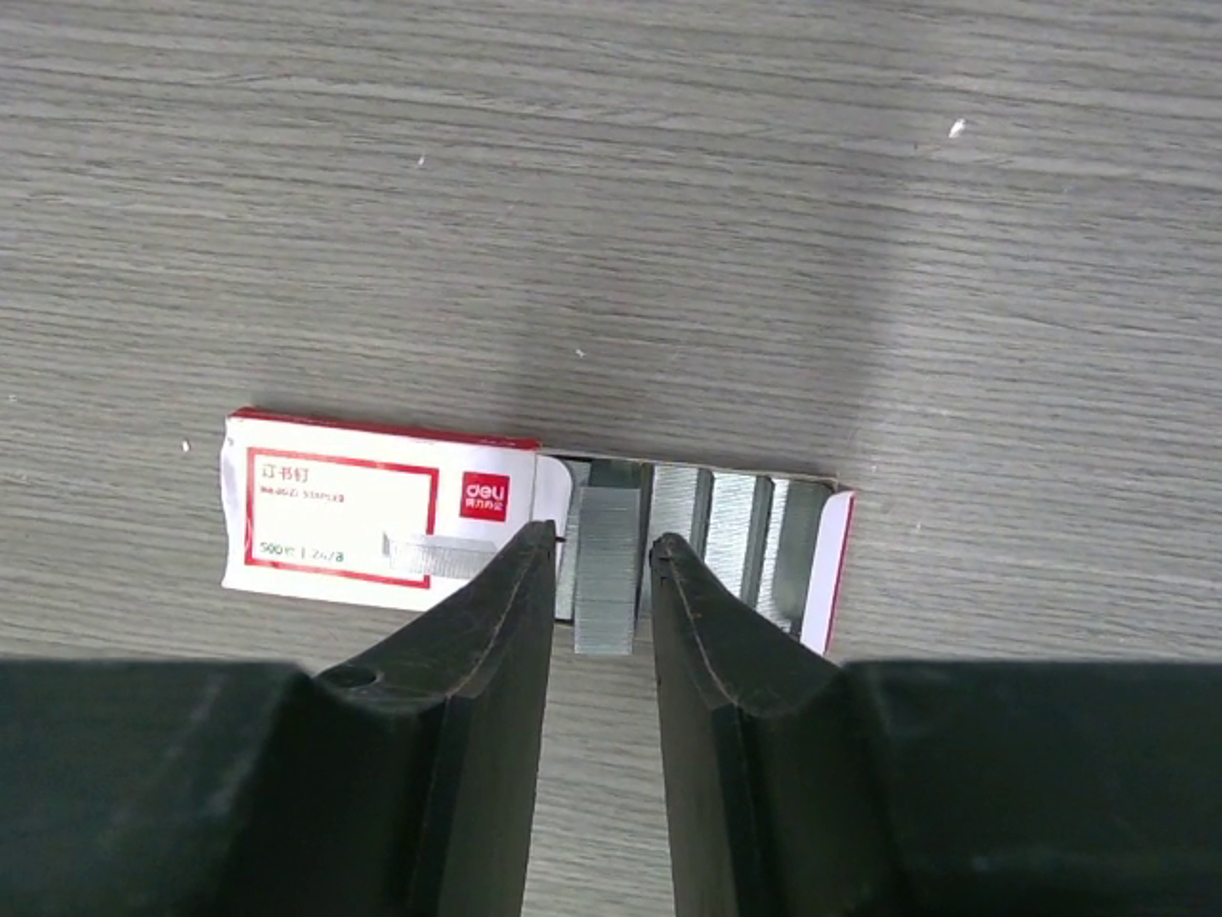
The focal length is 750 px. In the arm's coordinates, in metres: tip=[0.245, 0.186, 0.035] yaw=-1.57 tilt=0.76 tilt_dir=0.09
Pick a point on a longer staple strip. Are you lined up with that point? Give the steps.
Longer staple strip: at (608, 575)
Where the gripper would land if lowered vertically: (602, 541)
Gap right in the picture: about 0.001 m
Gap up in the picture: about -0.007 m
Picture right, in the arm's axes = (cos(yaw), sin(yaw)) = (cos(-1.57), sin(-1.57)) = (0.001, -1.000)
Picture up, in the arm's axes = (-sin(yaw), cos(yaw)) = (1.000, 0.001)
Move = gap right * picture right + gap up * picture up = 0.001 * (0.001, -1.000) + (-0.007) * (1.000, 0.001) = (-0.007, -0.001) m
Goal = tip + move = (0.245, 0.186) + (-0.007, -0.001) = (0.238, 0.185) m
Length of the move = sqrt((-0.007)^2 + (-0.001)^2) = 0.007 m
Lined up (within 0.02 m)? 0.007 < 0.02, so yes
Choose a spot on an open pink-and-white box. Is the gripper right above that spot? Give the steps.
Open pink-and-white box: at (365, 505)
Where the gripper would land if lowered vertically: (602, 541)
Gap right in the picture: about -0.052 m
Gap up in the picture: about 0.006 m
Picture right, in the arm's axes = (cos(yaw), sin(yaw)) = (cos(-1.57), sin(-1.57)) = (0.001, -1.000)
Picture up, in the arm's axes = (-sin(yaw), cos(yaw)) = (1.000, 0.001)
Move = gap right * picture right + gap up * picture up = -0.052 * (0.001, -1.000) + 0.006 * (1.000, 0.001) = (0.006, 0.052) m
Goal = tip + move = (0.245, 0.186) + (0.006, 0.052) = (0.251, 0.238) m
Length of the move = sqrt(0.006^2 + 0.052^2) = 0.052 m
Lined up (within 0.02 m)? 0.052 >= 0.02, so no
